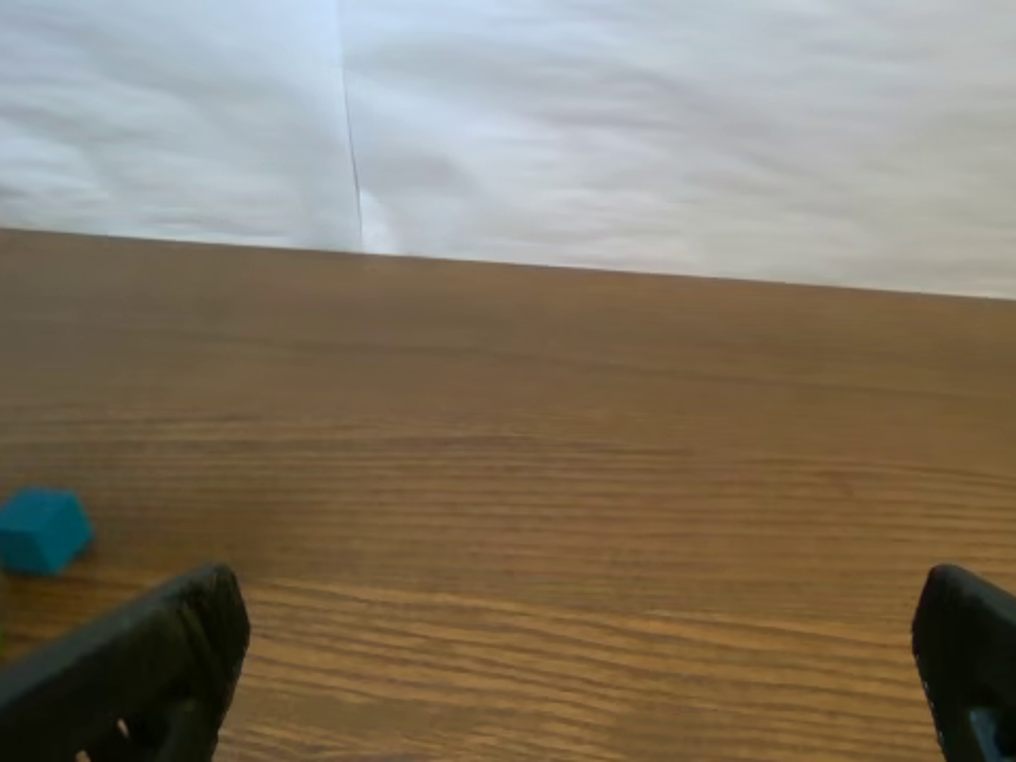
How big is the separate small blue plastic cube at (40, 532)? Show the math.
Real size ≈ 3.9 cm
Edge pixels: (11, 497), (67, 564)
Size in the image = √((67 − 11)² + (564 − 497)²) = 87 px
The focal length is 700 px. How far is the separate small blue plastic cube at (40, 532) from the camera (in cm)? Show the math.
Distance from the camera = focal length × real size / size in the image = 700 × 3.9 / 87 = 31.4 cm
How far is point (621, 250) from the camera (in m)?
0.62
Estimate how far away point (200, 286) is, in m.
0.57
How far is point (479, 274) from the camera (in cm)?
61.2
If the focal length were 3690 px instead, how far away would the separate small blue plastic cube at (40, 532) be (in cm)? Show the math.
Distance from the camera = focal length × real size / size in the image = 3690 × 3.9 / 87 = 165.4 cm
